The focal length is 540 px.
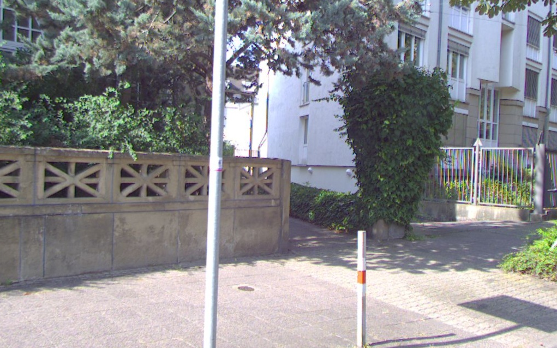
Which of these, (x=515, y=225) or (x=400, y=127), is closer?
(x=400, y=127)

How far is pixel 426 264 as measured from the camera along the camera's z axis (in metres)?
7.92

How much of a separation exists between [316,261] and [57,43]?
4.38 m

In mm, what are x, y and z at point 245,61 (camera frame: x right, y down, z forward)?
(-585, -1866, 9381)

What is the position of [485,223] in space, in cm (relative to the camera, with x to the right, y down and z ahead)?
(512, 120, 1364)

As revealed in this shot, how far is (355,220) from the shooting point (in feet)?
35.3

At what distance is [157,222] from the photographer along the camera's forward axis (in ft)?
22.0

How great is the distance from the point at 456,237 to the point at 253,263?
532cm

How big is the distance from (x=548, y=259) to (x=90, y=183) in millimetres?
6323

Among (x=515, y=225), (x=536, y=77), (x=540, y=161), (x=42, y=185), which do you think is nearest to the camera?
(x=42, y=185)

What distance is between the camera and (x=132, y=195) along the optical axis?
7081mm

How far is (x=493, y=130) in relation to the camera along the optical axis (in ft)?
91.6

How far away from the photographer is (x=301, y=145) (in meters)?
28.2

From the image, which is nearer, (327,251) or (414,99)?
(327,251)

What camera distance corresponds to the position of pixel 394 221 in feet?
33.5

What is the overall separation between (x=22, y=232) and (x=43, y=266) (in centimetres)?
44

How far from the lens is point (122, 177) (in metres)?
6.42

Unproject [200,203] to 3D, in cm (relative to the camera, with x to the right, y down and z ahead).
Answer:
(-104, 38, 717)

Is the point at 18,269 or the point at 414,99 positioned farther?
the point at 414,99

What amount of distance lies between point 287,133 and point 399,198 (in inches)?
813

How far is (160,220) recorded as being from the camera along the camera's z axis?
6738 millimetres

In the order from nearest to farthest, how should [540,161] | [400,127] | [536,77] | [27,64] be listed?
1. [27,64]
2. [400,127]
3. [540,161]
4. [536,77]

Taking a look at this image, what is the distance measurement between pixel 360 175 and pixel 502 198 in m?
9.11
